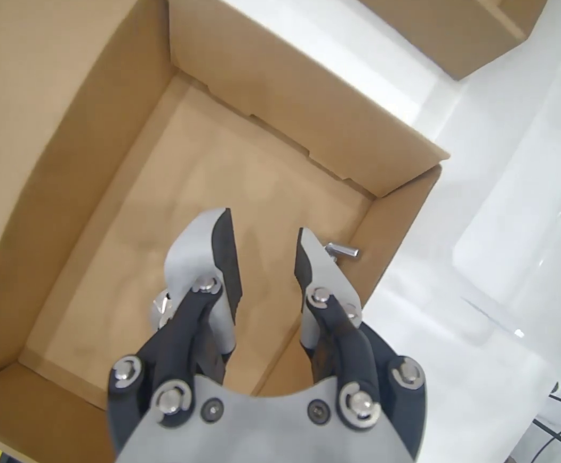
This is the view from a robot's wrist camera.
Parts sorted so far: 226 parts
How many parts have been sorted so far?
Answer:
226 parts
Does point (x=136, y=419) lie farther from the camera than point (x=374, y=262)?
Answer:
No
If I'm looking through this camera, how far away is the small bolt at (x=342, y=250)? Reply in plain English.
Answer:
Roughly 21.3 cm from the viewpoint.
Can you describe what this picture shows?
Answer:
A two-fingered gripper with grey and black parts hovers over an open brown cardboard box that holds a couple of shiny metal objects, on a white surface.
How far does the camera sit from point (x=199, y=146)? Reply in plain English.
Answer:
It's 20.6 cm away.
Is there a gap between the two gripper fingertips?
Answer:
Yes, the fingertips are apart.
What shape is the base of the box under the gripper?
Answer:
It is rectangular.
